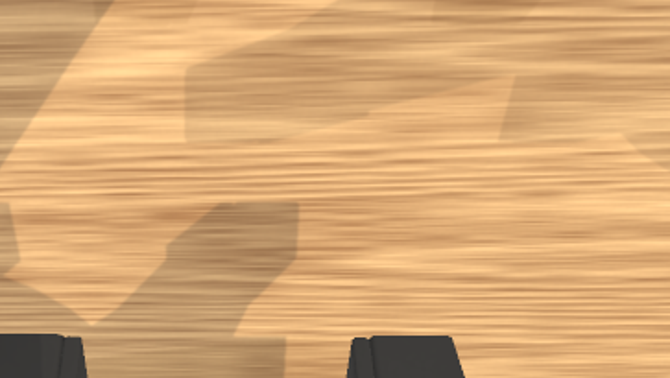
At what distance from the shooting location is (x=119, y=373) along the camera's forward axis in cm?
15.5

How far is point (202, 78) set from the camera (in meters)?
0.116

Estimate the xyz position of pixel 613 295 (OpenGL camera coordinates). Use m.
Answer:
(0.039, -0.015, -0.151)

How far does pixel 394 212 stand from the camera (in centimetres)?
13.5

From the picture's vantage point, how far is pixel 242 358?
155mm

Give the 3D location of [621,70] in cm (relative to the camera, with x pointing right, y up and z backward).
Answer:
(3.3, 1.4, -12.1)

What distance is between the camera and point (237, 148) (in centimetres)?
12.4

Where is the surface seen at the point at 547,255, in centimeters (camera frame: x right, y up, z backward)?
(2.8, -0.9, -14.3)

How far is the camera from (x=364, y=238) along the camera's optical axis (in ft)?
0.453

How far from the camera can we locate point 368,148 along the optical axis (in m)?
0.126

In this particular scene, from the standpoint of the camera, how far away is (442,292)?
0.147 m

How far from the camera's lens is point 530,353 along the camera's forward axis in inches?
6.26
